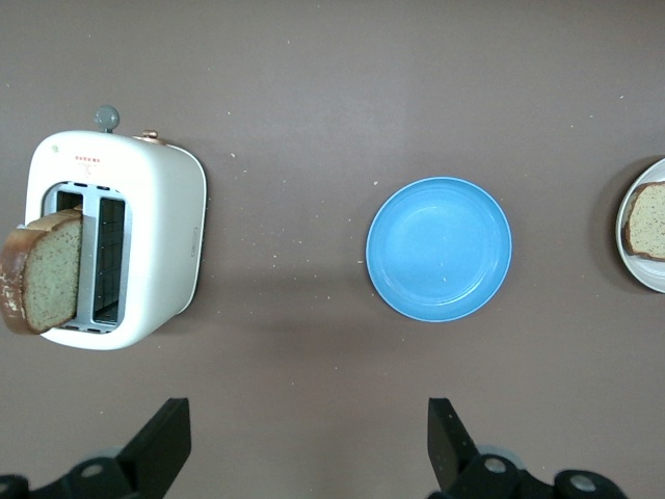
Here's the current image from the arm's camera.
If you stood in front of the camera, facing it, which way, left or right, would you turn your head to look straight at the toaster?
A: left
B: right
B
The toaster would vanish from the frame earliest under a pan in which direction, right or left?
A: right
B: left
A
